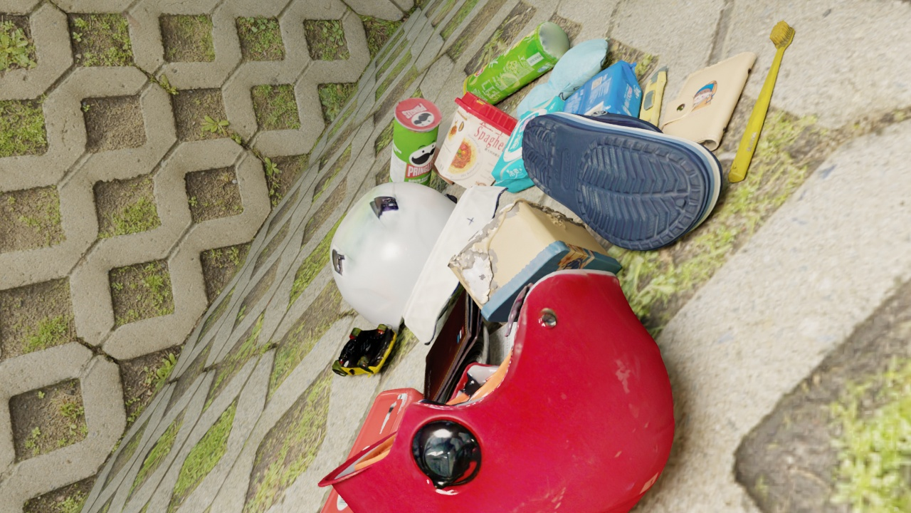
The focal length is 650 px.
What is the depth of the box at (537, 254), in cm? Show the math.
Edge pixels: (474, 301), (584, 225)
Real span ≈ 11.6 cm
Apparent span = √((584 − 474)² + (301 − 225)²) = 134 px
Depth = focal length × real span / apparent span = 650 × 11.6 / 134 = 56.3 cm
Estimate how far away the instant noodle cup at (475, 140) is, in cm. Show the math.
Edge pixels: (483, 100), (450, 183)
Real span ≈ 13.6 cm
Apparent span = √((483 − 450)² + (183 − 100)²) = 89 px
Depth = focal length × real span / apparent span = 650 × 13.6 / 89 = 99.3 cm
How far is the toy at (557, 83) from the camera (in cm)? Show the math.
Edge pixels: (516, 115), (607, 42)
Real span ≈ 17.0 cm
Apparent span = √((607 − 516)² + (115 − 42)²) = 117 px
Depth = focal length × real span / apparent span = 650 × 17.0 / 117 = 94.4 cm
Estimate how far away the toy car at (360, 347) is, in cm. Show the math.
Edge pixels: (332, 370), (396, 333)
Real span ≈ 10.4 cm
Apparent span = √((396 − 332)² + (370 − 333)²) = 74 px
Depth = focal length × real span / apparent span = 650 × 10.4 / 74 = 91.4 cm
